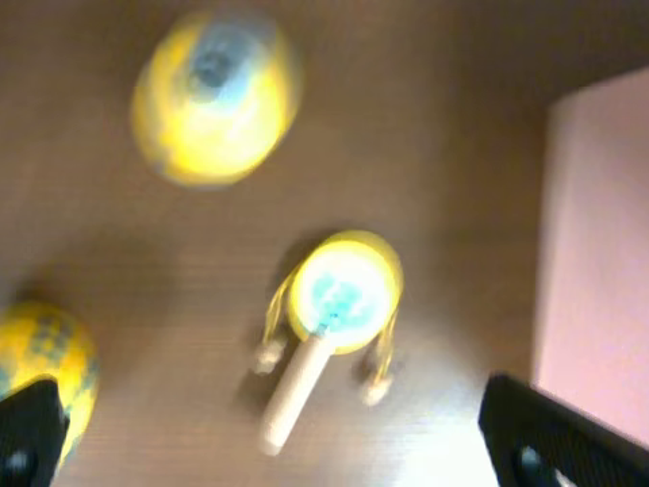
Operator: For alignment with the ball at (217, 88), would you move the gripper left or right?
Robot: It's left for the ball at (217, 88).
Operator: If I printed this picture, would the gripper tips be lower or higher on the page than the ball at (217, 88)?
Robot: In the picture, the gripper tips appear lower than the ball at (217, 88).
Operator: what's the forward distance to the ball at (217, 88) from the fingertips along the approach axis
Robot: Approximately 85 millimetres.
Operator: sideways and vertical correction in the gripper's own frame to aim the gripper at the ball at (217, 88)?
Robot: It's 19 millimetres to the left and 54 millimetres up in the gripper's frame.
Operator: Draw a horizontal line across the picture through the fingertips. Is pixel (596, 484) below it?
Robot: Yes.
